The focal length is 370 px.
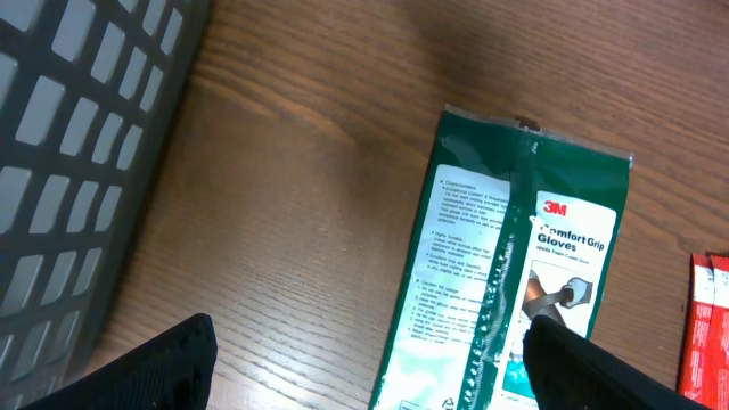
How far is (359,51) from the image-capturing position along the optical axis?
26.9 cm

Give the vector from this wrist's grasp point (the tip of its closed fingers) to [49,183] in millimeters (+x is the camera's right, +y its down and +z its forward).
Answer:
(-133, -43, 60)

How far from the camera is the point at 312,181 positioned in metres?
0.259

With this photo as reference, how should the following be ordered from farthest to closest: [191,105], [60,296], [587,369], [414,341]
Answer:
[191,105]
[414,341]
[60,296]
[587,369]

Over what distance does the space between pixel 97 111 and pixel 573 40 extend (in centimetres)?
30.9

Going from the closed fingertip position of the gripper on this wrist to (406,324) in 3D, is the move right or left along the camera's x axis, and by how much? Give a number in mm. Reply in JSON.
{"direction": "right", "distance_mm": 27}

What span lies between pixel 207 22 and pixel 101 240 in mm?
169

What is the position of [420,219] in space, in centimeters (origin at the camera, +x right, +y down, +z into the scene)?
(3.6, 0.9, 25.1)

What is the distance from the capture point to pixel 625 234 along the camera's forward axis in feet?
0.854

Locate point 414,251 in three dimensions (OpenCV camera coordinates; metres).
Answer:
(0.032, 0.031, 0.249)

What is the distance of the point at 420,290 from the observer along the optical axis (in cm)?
24.4

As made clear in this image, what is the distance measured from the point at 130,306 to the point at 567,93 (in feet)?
1.129

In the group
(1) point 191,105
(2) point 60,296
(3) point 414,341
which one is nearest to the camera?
(2) point 60,296

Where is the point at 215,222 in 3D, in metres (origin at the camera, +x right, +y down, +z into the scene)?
(-0.105, 0.012, 0.256)

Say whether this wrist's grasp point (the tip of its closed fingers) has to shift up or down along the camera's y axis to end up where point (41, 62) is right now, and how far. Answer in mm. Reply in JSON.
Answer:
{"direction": "up", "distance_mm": 86}

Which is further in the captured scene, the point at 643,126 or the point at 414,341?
the point at 643,126

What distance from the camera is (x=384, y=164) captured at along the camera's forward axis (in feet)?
0.858

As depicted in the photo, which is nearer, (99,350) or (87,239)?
(87,239)

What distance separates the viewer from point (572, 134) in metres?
0.266

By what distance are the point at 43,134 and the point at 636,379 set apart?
7.90 inches

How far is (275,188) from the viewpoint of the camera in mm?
259

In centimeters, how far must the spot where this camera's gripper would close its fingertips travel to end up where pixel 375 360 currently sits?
17.0

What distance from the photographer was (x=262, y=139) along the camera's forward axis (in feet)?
0.858

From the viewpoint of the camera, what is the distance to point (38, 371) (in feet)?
0.618

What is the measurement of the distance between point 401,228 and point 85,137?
0.183 m

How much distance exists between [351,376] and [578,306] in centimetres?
15.8

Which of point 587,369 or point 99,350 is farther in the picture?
point 99,350
